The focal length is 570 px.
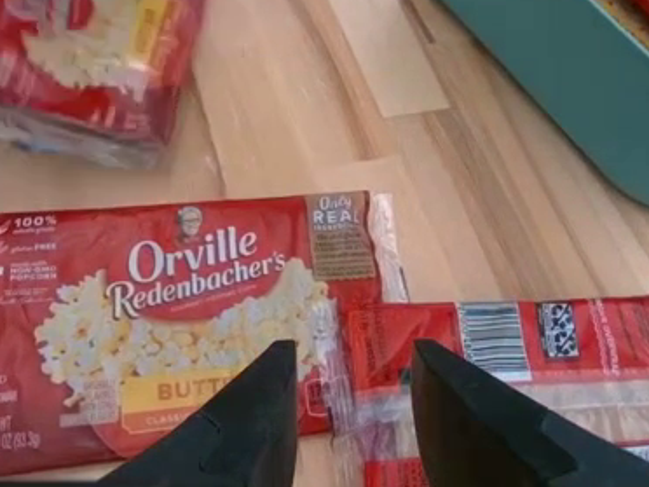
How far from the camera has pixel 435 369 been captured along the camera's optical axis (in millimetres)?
92

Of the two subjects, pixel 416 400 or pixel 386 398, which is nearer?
pixel 416 400

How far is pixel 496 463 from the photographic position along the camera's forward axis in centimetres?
7.0

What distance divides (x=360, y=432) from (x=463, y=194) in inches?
5.49

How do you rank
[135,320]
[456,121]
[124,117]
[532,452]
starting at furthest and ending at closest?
[456,121] → [124,117] → [135,320] → [532,452]

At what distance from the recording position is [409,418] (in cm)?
21.0

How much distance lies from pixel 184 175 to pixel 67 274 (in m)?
0.08

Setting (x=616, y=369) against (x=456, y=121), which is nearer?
(x=616, y=369)

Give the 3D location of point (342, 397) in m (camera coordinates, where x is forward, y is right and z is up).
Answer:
(0.217, 0.007, -0.059)

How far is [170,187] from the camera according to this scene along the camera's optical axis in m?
0.27

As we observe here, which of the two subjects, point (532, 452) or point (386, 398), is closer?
point (532, 452)

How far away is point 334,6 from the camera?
1.157ft

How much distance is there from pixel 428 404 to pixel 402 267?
6.49 inches

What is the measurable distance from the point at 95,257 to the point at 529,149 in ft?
0.76

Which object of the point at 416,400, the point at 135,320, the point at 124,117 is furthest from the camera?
the point at 124,117

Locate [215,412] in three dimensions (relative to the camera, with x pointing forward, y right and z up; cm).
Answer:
(7.3, -1.4, -2.2)

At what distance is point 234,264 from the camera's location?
0.773ft

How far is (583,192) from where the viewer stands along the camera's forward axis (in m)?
0.31

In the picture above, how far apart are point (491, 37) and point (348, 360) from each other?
21.0 cm

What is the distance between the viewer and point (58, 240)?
226 mm

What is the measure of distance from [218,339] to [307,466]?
2.36 inches

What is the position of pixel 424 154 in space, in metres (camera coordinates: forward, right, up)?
(0.303, 0.053, 0.047)

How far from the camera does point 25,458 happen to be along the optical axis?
19.3 centimetres
